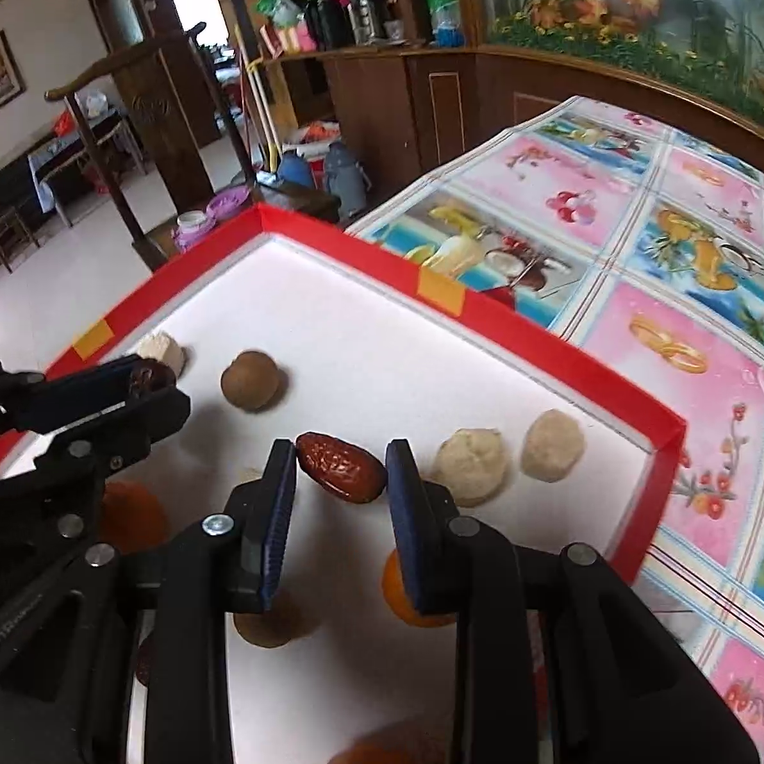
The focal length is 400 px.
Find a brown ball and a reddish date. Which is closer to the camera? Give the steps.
Brown ball: at (247, 380), depth ≈ 15.2 cm
Reddish date: at (350, 473), depth ≈ 11.4 cm
Depths: 11.4 < 15.2
Closer: reddish date
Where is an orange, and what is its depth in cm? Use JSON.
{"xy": [390, 586], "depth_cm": 9.7}
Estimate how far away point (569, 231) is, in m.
0.217
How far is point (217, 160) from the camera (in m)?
2.622
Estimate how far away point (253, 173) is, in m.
0.988
